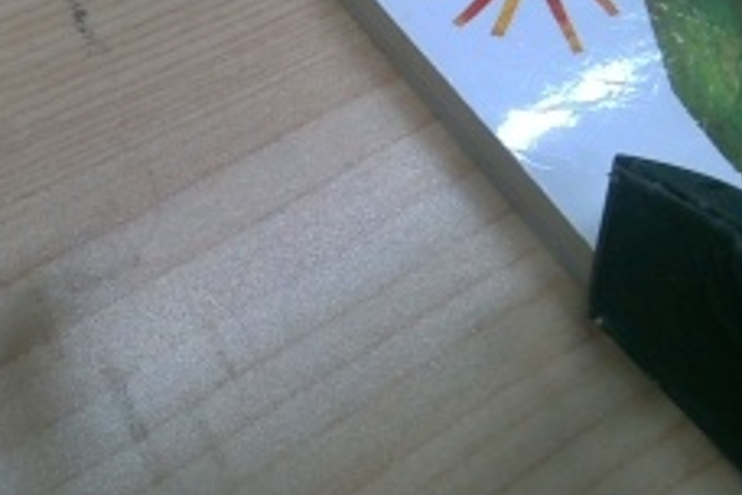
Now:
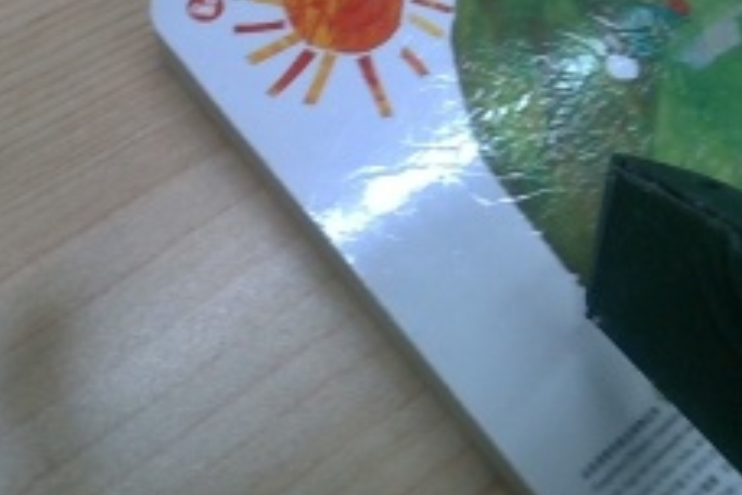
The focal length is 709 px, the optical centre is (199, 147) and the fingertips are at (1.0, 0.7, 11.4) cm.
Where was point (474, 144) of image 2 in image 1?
[668, 84]
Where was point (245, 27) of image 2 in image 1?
out of view
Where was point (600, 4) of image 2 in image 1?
out of view
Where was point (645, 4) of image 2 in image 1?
out of view
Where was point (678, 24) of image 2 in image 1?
out of view
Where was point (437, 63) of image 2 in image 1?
[628, 3]
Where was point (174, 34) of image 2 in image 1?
out of view
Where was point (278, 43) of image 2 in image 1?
out of view
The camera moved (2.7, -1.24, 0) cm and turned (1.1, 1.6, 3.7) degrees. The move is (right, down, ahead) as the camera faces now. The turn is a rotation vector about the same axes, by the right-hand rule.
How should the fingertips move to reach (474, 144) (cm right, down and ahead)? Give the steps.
In image 1: (668, 84)
Lens distortion: small
Corrected for the turn = (668, 84) rotated by (-1.1, -1.6, -3.7) degrees = (635, 70)
Disparity in x = 635 − 474 = 161 px
Pixels from centre = 635 − 199 = 436 px
Depth = (focal length × move right − pixels from centre × move ahead) / disparity = (709 × 2.7 − 436 × 0) / 161 = (1914.3 − 0) / 161 = 1914.3 / 161 = 11.9 cm
Right of the camera = (x − centre x) × depth / focal length = (474 − 199) × 11.9 / 709 = 4.6 cm
Down from the camera = (y − centre y) × depth / focal length = (144 − 147) × 11.9 / 709 = -0.1 cm
Offset = (right, down, depth) − fingertips = (4.6, -0.1, 11.9) − (1.0, 0.7, 11.4) = (3.6, -0.8, 0.5) cm
Between the fingers? maybe
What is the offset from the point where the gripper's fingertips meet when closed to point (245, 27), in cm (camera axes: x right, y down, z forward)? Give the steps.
In image 1: out of view, so can't triangulate
Estimated depth ≈ 12.8 cm
Right of the camera = (x − centre x) × depth / focal length = (245 − 199) × 12.8 / 709 = 0.8 cm
Down from the camera = (y − centre y) × depth / focal length = (27 − 147) × 12.8 / 709 = -2.2 cm
Offset = (right, down, depth) − fingertips = (0.8, -2.2, 12.8) − (1.0, 0.7, 11.4) = (-0.2, -2.9, 1.4) cm
Between the fingers? no
